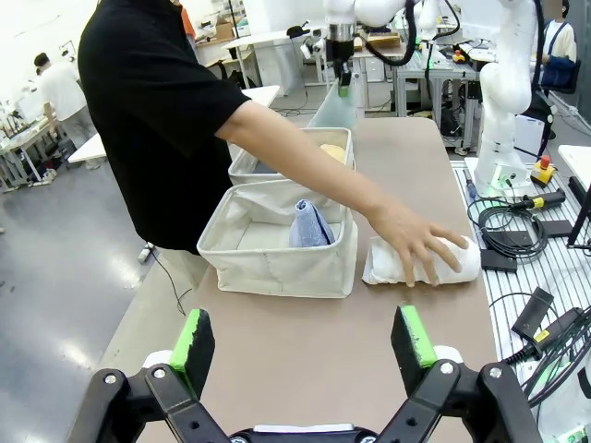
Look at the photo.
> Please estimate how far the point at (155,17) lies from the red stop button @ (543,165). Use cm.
123
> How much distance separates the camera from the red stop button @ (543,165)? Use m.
0.93
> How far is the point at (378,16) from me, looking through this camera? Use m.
0.71
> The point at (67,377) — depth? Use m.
1.50
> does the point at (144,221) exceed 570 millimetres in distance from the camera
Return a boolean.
true
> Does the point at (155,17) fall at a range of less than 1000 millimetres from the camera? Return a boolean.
true
